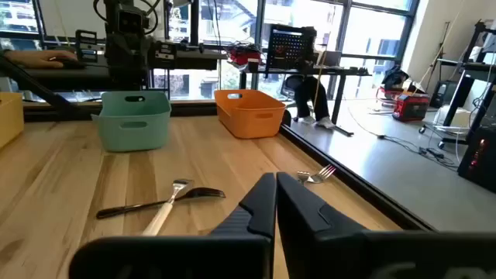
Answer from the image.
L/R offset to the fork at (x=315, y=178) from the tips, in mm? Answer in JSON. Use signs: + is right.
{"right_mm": 105}
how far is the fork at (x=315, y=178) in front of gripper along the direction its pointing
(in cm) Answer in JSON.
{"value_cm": 31.4}
